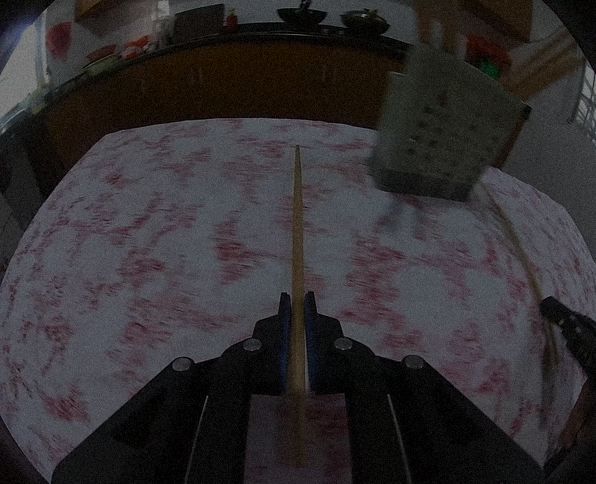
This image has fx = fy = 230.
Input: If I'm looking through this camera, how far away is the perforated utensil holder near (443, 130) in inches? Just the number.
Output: 6.0
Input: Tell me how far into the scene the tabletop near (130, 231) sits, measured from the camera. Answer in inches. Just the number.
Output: 6.1
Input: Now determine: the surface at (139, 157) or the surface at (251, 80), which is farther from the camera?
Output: surface at (251, 80)
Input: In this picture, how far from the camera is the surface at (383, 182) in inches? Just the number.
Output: 8.1
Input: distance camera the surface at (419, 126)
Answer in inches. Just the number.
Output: 6.1
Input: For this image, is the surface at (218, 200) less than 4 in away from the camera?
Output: no
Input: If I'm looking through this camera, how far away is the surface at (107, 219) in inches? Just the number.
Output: 6.4
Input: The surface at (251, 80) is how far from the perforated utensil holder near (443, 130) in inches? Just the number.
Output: 50.2
